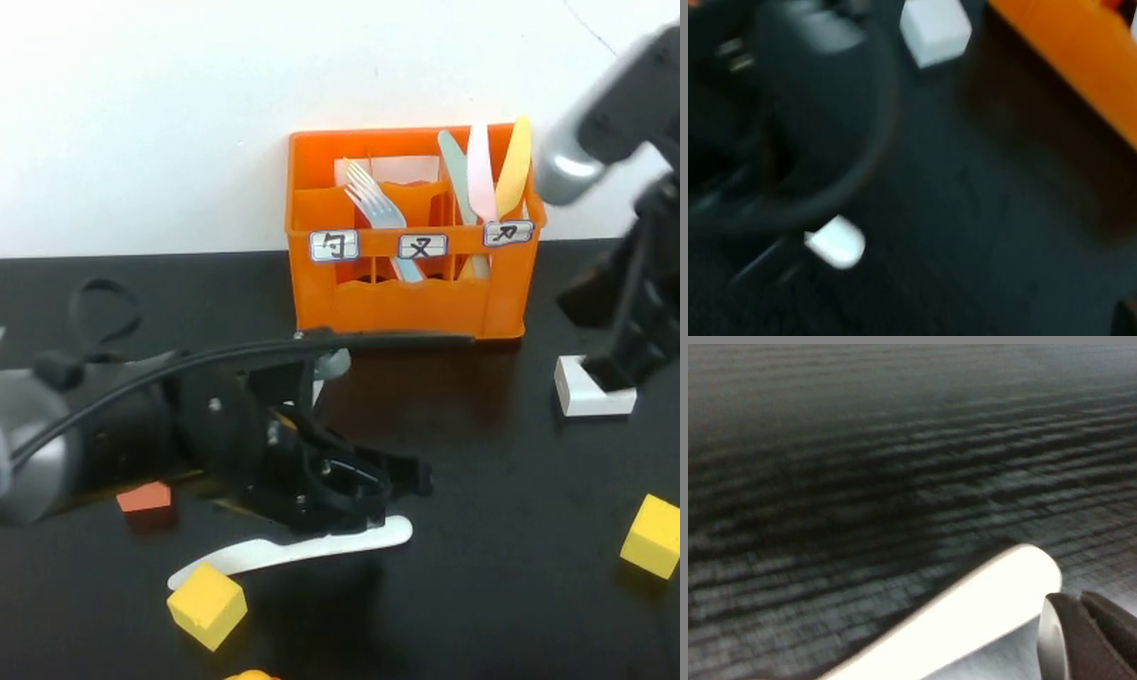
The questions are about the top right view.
What is the distance between the camera and the spot at (909, 301)?
It's about 34.6 centimetres away.

Tell me the distance from the viewpoint to the spot at (1025, 329).
Looks like 35.1 centimetres.

How far back from the lens is the white cube at (936, 25)?
It's about 38.5 centimetres away.

Estimate the distance from the camera to the spot at (930, 45).
Depth: 38.5 centimetres.

What's the length of the vector from the white cube at (936, 25) to the spot at (1007, 160)?
Best guess: 9.6 centimetres.

How far away does the spot at (1007, 160) sit from the point where this was shot?
Depth: 38.5 centimetres.

